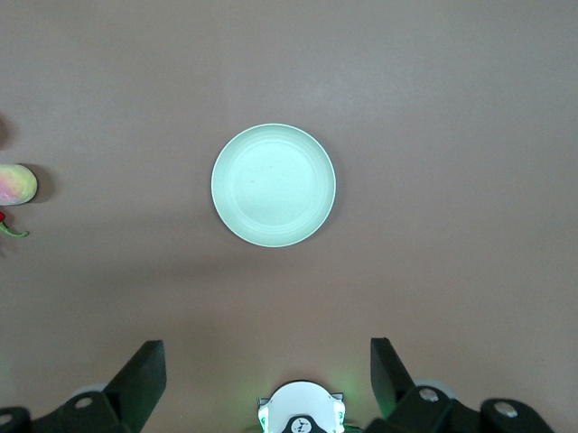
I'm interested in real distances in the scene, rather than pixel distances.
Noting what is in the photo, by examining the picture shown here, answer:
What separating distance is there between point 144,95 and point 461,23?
1.857ft

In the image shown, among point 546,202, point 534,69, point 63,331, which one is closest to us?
point 534,69

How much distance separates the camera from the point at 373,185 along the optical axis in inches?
25.87

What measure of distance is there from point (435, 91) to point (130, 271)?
669mm

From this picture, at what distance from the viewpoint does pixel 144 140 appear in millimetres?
635

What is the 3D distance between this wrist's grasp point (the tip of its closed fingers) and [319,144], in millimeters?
502

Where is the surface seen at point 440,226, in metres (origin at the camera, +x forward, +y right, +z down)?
(0.676, 0.289, 0.017)

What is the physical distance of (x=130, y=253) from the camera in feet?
2.23

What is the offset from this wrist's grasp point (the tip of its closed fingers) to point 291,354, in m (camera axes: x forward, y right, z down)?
(0.568, 0.011, 0.228)

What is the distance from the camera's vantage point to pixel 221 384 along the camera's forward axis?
746 mm

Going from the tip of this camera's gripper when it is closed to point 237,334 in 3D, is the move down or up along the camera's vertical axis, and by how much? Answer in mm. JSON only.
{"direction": "down", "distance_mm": 181}

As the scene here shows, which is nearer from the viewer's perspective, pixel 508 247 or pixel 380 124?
pixel 380 124

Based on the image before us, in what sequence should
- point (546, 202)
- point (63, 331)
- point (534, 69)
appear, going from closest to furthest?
point (534, 69)
point (546, 202)
point (63, 331)

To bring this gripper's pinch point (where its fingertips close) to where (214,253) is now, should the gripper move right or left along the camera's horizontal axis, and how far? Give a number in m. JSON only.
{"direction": "left", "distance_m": 0.139}

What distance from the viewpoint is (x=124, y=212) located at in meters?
0.66

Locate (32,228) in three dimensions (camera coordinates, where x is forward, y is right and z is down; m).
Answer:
(0.667, -0.497, 0.021)

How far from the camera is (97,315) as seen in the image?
2.319 ft

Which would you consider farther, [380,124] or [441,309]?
[441,309]

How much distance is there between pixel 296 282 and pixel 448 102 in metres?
0.44

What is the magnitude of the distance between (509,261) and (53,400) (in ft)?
3.28

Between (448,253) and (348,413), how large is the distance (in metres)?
0.41

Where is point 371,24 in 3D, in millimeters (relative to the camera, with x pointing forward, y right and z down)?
(597, 139, -333)

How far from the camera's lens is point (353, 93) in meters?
0.62

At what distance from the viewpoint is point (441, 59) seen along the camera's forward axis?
0.61m

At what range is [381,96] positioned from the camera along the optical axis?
62.3cm

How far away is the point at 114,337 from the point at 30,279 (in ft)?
0.66

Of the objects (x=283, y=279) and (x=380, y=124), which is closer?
(x=380, y=124)
